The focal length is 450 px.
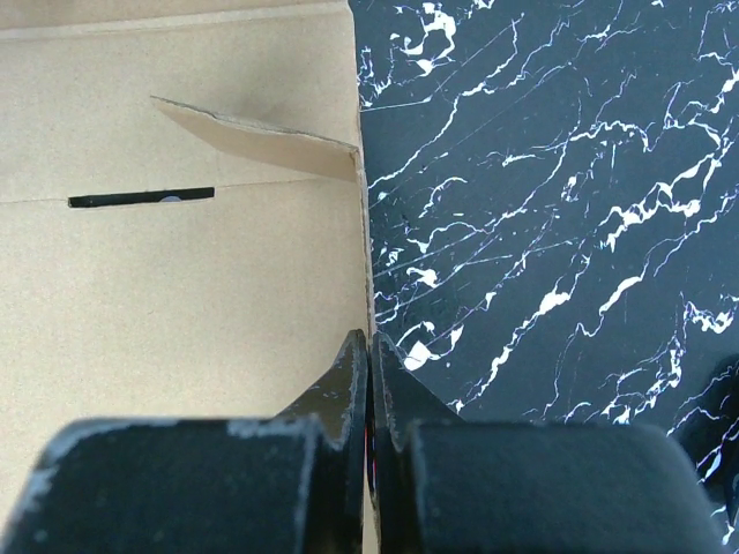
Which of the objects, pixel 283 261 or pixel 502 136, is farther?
pixel 502 136

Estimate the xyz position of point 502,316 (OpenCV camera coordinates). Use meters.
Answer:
(0.084, 0.023, 0.295)

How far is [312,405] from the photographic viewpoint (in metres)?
0.086

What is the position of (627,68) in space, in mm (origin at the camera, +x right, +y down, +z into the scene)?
(186, -157, 328)

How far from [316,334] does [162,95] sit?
109 mm

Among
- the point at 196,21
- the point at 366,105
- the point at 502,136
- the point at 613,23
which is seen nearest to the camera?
the point at 196,21

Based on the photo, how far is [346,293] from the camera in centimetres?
18.4

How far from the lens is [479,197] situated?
284 millimetres

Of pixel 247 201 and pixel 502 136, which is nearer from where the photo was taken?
pixel 247 201

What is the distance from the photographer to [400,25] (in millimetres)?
257

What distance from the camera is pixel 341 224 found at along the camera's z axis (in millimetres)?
181

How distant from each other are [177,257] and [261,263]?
0.110 feet

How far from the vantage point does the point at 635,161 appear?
0.336m

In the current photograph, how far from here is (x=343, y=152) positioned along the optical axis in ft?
0.533

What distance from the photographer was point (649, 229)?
345mm

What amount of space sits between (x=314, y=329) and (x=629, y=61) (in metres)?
0.314

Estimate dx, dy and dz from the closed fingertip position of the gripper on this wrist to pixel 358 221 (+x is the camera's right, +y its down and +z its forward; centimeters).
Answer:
(-0.4, -4.4, 3.2)

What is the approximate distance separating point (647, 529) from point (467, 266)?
257 millimetres

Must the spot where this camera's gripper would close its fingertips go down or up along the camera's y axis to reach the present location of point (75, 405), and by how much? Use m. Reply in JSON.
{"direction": "down", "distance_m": 0.029}

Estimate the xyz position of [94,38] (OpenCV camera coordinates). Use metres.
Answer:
(-0.105, -0.091, 0.167)

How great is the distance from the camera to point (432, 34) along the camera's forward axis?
265 millimetres

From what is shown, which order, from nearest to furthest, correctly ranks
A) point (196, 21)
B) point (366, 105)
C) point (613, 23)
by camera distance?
point (196, 21)
point (366, 105)
point (613, 23)

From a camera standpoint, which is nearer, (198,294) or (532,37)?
(198,294)

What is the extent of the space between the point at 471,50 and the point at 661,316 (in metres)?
0.252

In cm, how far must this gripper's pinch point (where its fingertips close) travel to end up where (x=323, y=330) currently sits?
4.0

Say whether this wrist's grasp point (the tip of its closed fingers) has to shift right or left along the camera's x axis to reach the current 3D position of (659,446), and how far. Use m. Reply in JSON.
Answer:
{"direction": "right", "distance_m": 0.023}

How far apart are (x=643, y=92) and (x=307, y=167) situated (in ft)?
0.973
